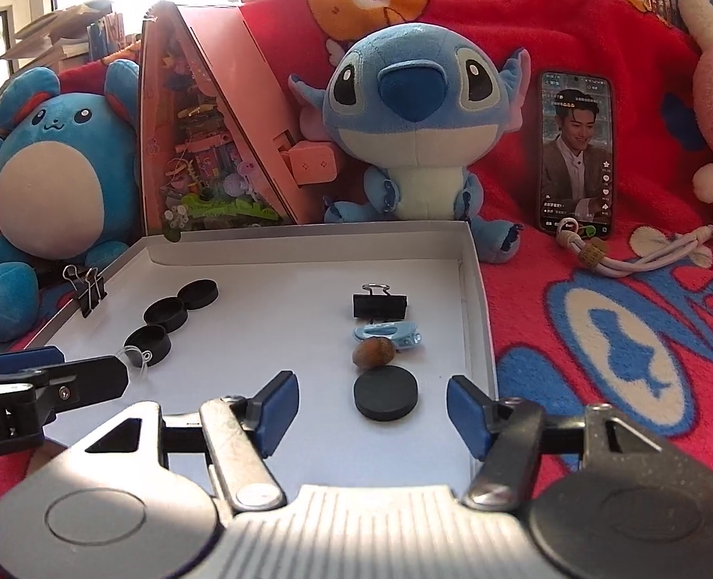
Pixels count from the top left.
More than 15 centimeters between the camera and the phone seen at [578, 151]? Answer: yes
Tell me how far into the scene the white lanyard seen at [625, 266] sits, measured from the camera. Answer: 26 centimeters
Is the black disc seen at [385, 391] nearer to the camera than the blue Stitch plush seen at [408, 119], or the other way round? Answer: the black disc
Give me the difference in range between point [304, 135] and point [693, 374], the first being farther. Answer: 18 centimeters
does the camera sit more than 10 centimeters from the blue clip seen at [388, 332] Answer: yes
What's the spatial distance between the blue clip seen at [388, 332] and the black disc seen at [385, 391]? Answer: 4 centimeters
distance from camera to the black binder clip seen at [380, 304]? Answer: 25 centimeters
